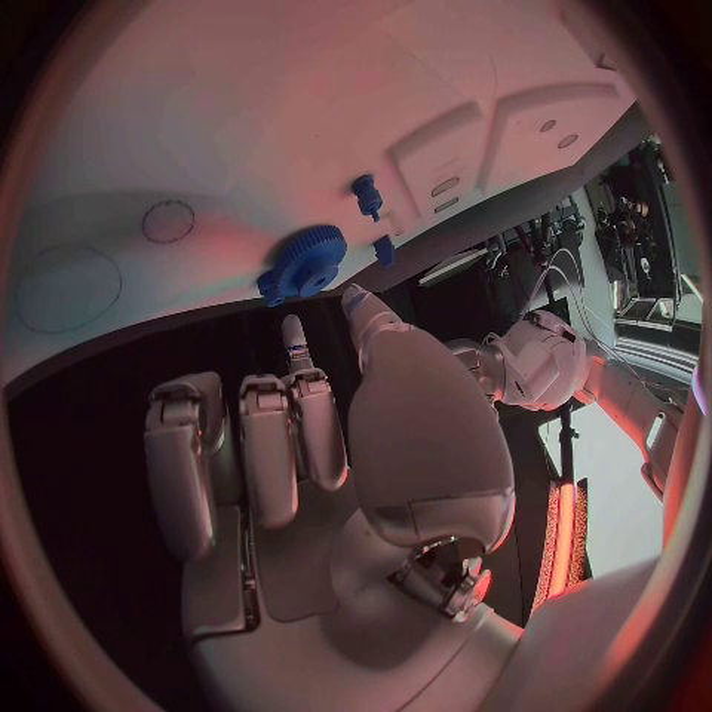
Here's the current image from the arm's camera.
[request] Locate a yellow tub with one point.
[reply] Yellow tub not found
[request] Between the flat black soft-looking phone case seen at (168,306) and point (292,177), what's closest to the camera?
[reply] Not found
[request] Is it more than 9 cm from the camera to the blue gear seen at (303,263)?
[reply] Yes
